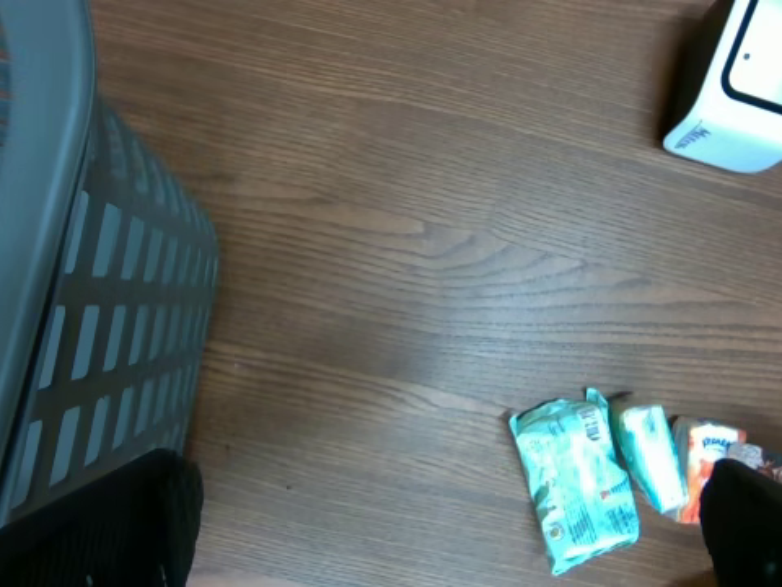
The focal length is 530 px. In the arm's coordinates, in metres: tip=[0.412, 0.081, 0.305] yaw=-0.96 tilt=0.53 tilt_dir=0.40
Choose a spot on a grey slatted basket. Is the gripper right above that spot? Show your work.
Grey slatted basket: pixel (25, 276)
Spot straight below the gripper: (396, 362)
Offset right in the image ≈ -0.093 m
Offset up in the image ≈ 0.040 m
Image right, in the arm's axes = (cos(yaw), sin(yaw)) = (cos(-0.96), sin(-0.96)) = (0.574, -0.819)
Image up, in the arm's axes = (-sin(yaw), cos(yaw)) = (0.819, 0.574)
Move = offset right × image right + offset up × image up = -0.093 × (0.574, -0.819) + 0.040 × (0.819, 0.574) = (-0.021, 0.099) m
New position = tip + move = (0.412, 0.081) + (-0.021, 0.099) = (0.391, 0.180) m
Distance to move = √((-0.021)² + 0.099²) = 0.101 m
Lined up (within 0.02 m)? 0.101 ≥ 0.02, so no
